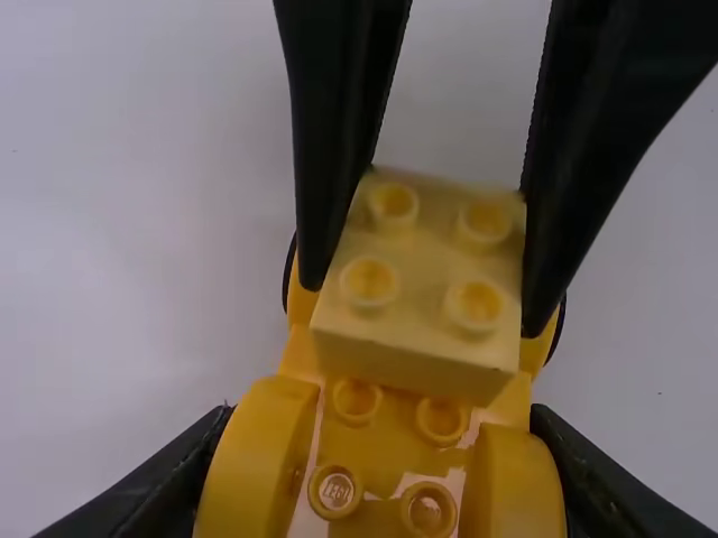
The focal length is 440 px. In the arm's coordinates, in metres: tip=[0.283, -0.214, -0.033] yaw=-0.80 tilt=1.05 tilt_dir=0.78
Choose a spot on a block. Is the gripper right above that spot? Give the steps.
Block: pixel (422, 263)
Spot straight below the gripper: (370, 432)
Gap right in the picture ≈ 0.010 m
Gap up in the picture ≈ 0.020 m
Picture right, in the arm's axes = (cos(yaw), sin(yaw)) = (cos(-0.80), sin(-0.80)) = (0.697, -0.717)
Picture up, in the arm's axes = (-sin(yaw), cos(yaw)) = (0.717, 0.697)
Move = gap right · picture right + gap up · picture up = 0.010 · (0.697, -0.717) + 0.020 · (0.717, 0.697) = (0.021, 0.007) m
Goal = tip + move = (0.283, -0.214) + (0.021, 0.007) = (0.304, -0.207) m
Length of the move = √(0.021² + 0.007²) = 0.022 m
Lined up (within 0.02 m)? 0.022 ≥ 0.02, so no
